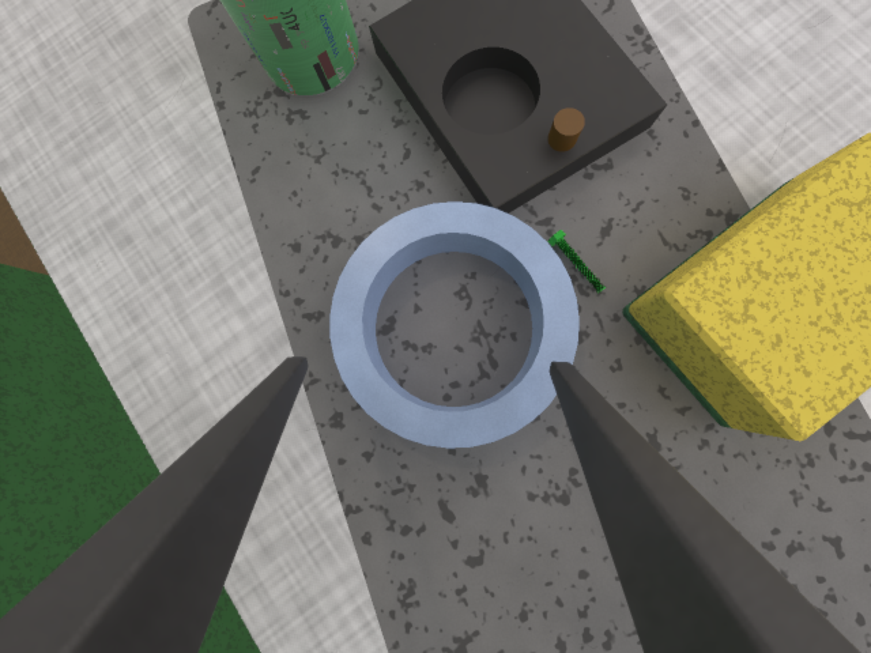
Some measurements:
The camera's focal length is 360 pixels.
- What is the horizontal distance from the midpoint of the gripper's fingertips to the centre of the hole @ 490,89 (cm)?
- 13.5 cm.
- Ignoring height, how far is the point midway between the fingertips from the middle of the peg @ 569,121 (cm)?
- 12.0 cm.
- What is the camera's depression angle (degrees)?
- 81°.
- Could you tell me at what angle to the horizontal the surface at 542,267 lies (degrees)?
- 0°.
